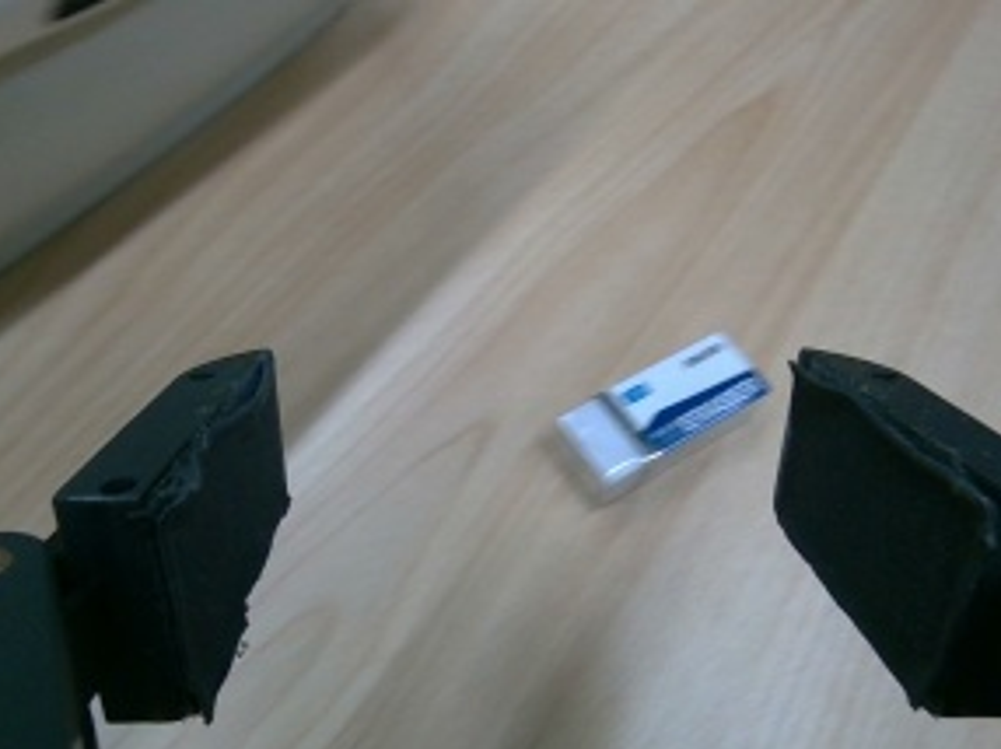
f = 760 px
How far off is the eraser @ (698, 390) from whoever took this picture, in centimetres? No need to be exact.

15 centimetres

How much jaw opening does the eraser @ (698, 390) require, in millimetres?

17 millimetres

